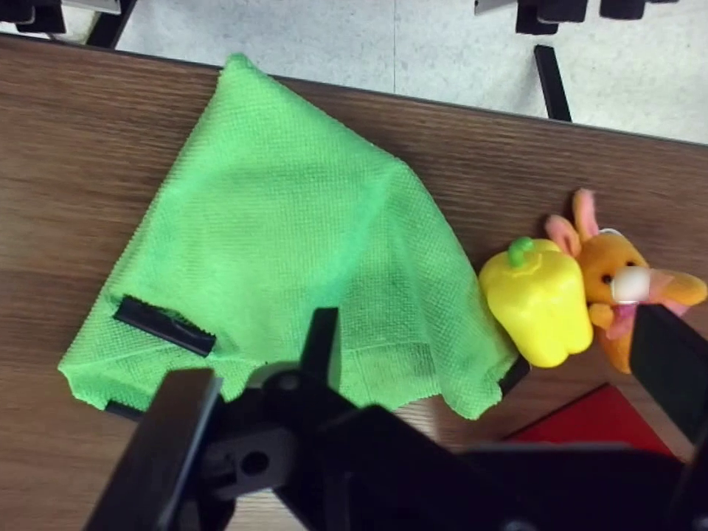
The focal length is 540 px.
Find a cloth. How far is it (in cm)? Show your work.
Position in the image: (294, 226)
Edges: (144, 218), (486, 408)
Apparent size = sqrt((486 - 144)^2 + (408 - 218)^2) = 391 px
Physical size: about 17.8 cm
Distance = focal length * physical size / apparent size = 540 * 17.8 / 391 = 24.6 cm
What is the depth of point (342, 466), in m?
0.089
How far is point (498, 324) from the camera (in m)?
0.255
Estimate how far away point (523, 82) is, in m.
0.898
